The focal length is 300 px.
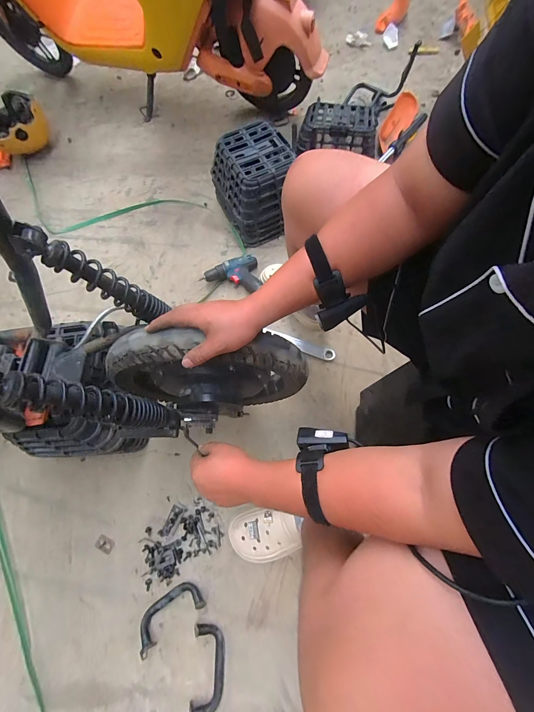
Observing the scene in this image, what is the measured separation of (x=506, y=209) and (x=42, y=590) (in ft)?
3.550

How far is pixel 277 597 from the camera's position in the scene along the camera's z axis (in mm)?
675

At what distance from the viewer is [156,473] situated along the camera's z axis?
789 mm

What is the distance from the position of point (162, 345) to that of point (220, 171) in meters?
0.783

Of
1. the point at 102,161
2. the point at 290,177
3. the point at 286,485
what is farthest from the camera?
the point at 102,161

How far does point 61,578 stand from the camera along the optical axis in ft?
2.340

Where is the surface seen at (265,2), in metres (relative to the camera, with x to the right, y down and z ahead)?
(-0.005, -1.150, 0.942)

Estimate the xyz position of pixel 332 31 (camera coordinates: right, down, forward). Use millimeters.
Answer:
(358, -1795, 1615)

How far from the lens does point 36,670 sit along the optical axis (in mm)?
658

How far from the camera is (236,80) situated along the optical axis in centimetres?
110.6

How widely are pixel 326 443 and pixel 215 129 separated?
1465mm

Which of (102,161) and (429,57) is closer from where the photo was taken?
(102,161)

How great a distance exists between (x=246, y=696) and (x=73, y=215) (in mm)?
1503

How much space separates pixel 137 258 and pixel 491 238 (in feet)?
3.432

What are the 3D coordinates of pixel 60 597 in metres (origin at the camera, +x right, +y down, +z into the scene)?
(-0.486, 0.566, 0.703)

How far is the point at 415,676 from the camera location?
231 millimetres

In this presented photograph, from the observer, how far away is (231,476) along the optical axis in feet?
1.328

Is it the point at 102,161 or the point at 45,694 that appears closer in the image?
the point at 45,694

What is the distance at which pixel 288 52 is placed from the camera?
3.418 ft

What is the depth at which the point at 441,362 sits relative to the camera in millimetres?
304

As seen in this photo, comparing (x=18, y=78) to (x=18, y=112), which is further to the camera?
(x=18, y=78)

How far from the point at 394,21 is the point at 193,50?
1.267 m

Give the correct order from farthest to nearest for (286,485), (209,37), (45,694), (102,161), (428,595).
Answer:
(102,161)
(209,37)
(45,694)
(286,485)
(428,595)
